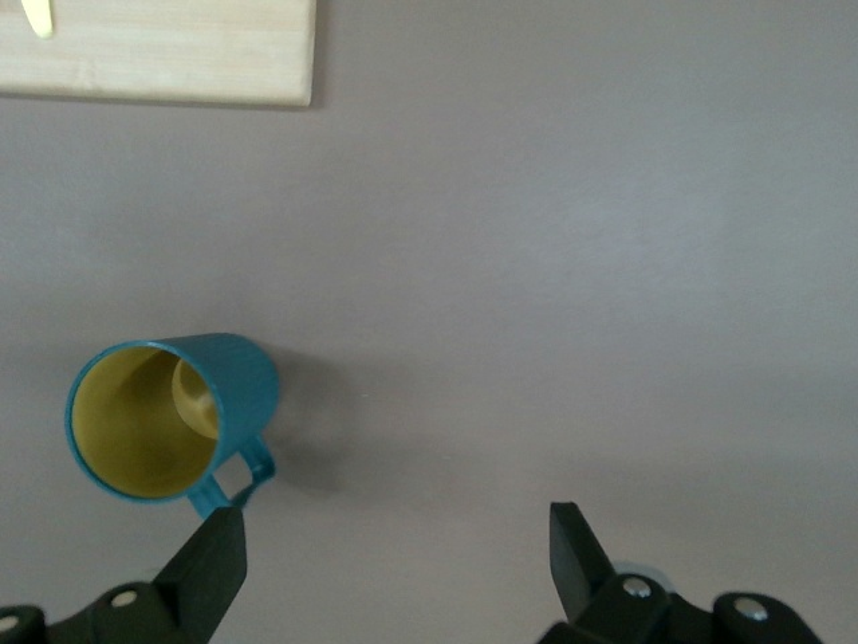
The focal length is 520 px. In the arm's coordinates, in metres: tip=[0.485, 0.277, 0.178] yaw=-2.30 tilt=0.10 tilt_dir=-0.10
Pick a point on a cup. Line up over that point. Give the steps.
Cup: pixel (158, 409)
Where the gripper would land: (429, 408)
Error right in the picture ≈ -0.171 m
Error up in the picture ≈ 0.003 m
Picture right, in the arm's axes = (cos(yaw), sin(yaw)) = (cos(-2.30), sin(-2.30)) = (-0.666, -0.746)
Picture up, in the arm's axes = (-sin(yaw), cos(yaw)) = (0.746, -0.666)
Move = error right × picture right + error up × picture up = -0.171 × (-0.666, -0.746) + 0.003 × (0.746, -0.666) = (0.116, 0.126) m
Goal = tip + move = (0.485, 0.277) + (0.116, 0.126) = (0.601, 0.403) m
Distance to move = √(0.116² + 0.126²) = 0.171 m
Already lined up (within 0.02 m)? 0.171 ≥ 0.02, so no
